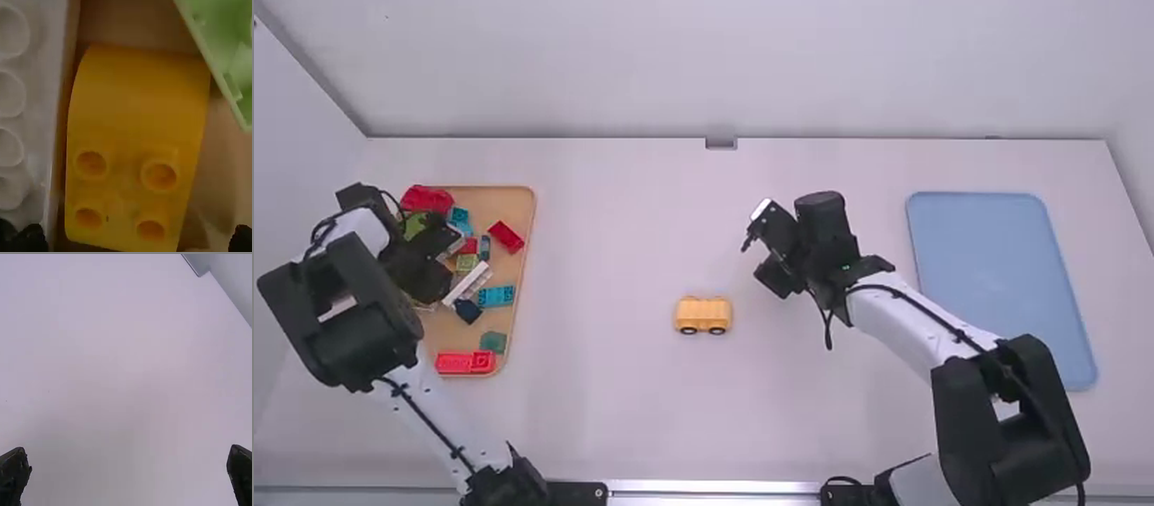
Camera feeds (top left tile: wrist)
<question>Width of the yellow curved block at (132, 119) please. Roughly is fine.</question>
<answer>3 cm</answer>
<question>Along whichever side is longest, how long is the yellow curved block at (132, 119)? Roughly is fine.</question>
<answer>5 cm</answer>
